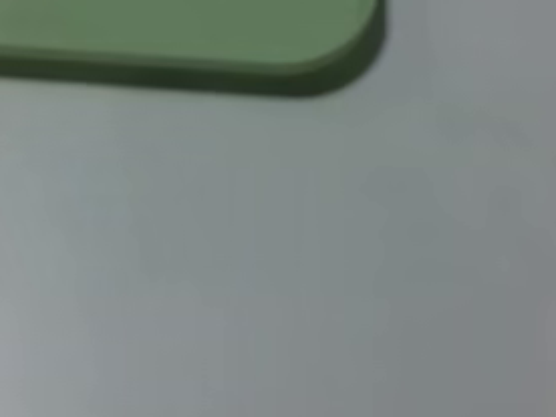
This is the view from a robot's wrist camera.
How far away from the viewer does the spot at (164, 190) sit in mm? Roughly is fine. Digits only.
394

what is distance of the spot at (512, 129) to the camera
Use mm. Roughly is fine. Digits only.
414

Need depth of the spot at (331, 125) from the camera. Use mm. Roughly is fine. Digits only.
409

The spot at (13, 99): more than 500mm from the lens or not? True or false?
false

The spot at (552, 180) from the spot at (331, 125), distance in mm? Roughly is fine. Digits only.
74

does the spot at (454, 317) sit further than 200mm away from the lens
True or false?
true

Give me the depth of the spot at (552, 180). Use mm. Roughly is fine. Digits only.
407

Along the viewing direction, how far away is the spot at (464, 53) in mm? Roughly is fine. Digits only.
426

